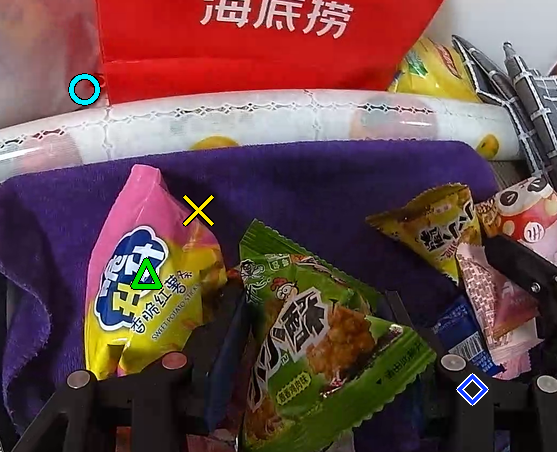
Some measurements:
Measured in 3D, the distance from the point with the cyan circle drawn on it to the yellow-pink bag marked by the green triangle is 19 cm.
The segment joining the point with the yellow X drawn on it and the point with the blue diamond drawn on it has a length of 16 cm.
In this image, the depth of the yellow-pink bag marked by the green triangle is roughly 11 cm.
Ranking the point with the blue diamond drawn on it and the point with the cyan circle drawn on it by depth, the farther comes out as the point with the cyan circle drawn on it.
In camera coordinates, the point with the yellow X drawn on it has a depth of 18 cm.
